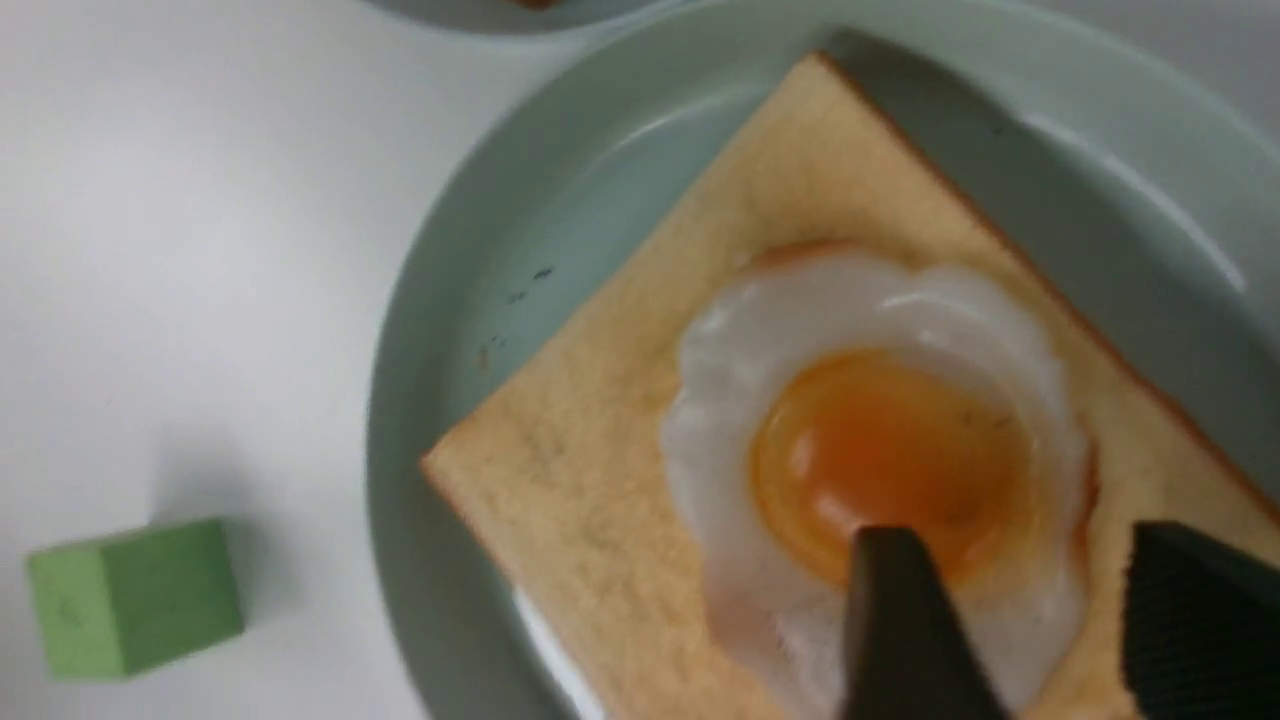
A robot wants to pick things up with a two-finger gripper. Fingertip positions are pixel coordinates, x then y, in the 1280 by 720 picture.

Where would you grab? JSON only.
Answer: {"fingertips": [[144, 475], [181, 692]]}

